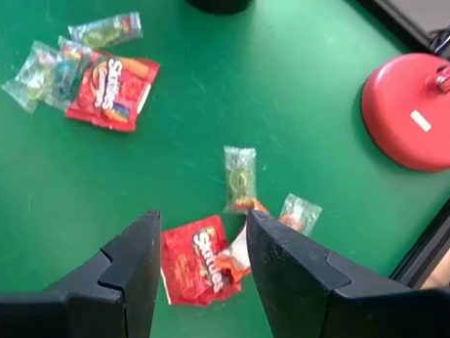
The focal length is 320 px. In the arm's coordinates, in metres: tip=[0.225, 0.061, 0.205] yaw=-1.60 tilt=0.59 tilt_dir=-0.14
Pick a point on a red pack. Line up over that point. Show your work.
Red pack: pixel (199, 284)
Where the gripper would land: (177, 239)
Error right in the image ≈ 0.021 m
Error up in the image ≈ -0.042 m
Image right, in the arm's axes = (cos(yaw), sin(yaw)) = (cos(-1.60), sin(-1.60)) = (-0.029, -1.000)
Image up, in the arm's axes = (-sin(yaw), cos(yaw)) = (1.000, -0.029)
Move = error right * image right + error up * image up = 0.021 * (-0.029, -1.000) + (-0.042) * (1.000, -0.029) = (-0.043, -0.020) m
Target = tip + move = (0.225, 0.061) + (-0.043, -0.020) = (0.182, 0.041) m
Distance to move = sqrt((-0.043)^2 + (-0.020)^2) = 0.047 m
Already lined up (within 0.02 m)? 0.047 >= 0.02, so no
